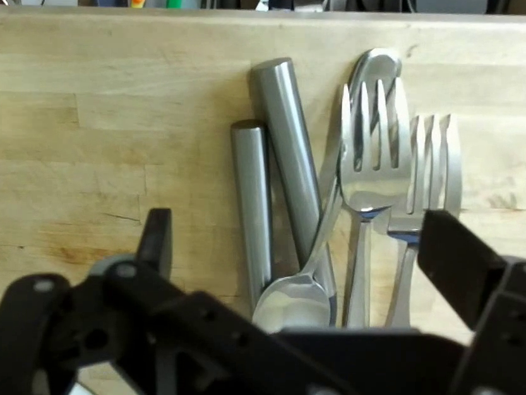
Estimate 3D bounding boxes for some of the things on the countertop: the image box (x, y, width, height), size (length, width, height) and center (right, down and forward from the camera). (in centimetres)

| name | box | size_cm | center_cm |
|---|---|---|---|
| metal rod | [231, 120, 41, 189] | [11.8, 2.0, 3.0] | [-0.5, 0.7, 29.5] |

